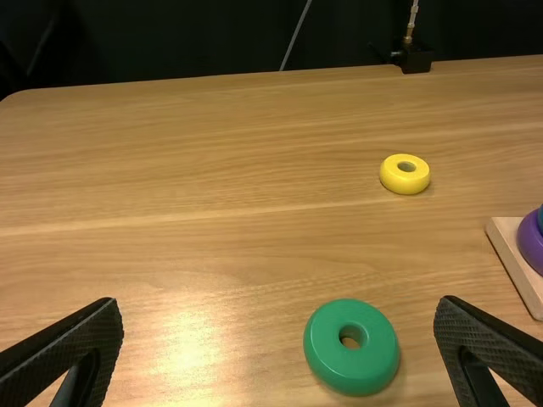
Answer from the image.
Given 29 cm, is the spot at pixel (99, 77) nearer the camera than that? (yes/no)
no
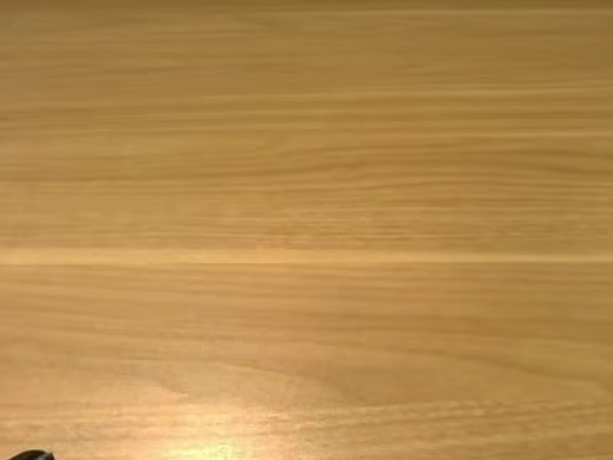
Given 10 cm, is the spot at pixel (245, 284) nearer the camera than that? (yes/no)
no
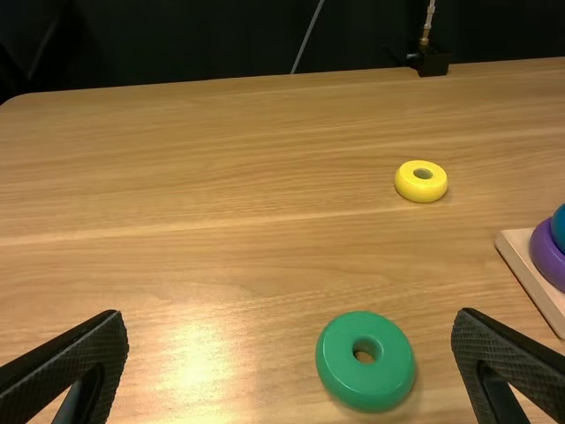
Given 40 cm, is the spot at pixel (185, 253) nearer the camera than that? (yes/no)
yes
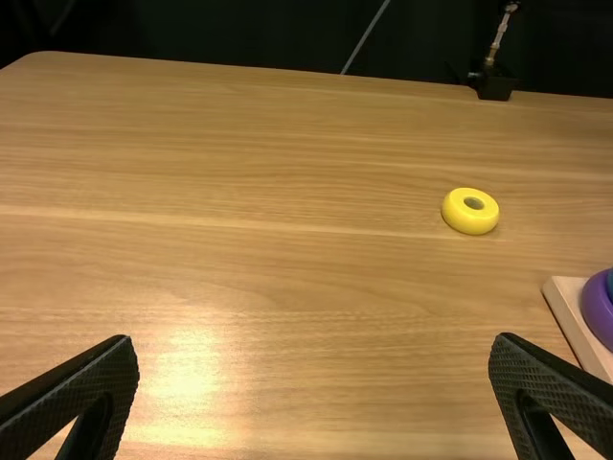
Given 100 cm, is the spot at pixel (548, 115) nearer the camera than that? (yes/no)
yes
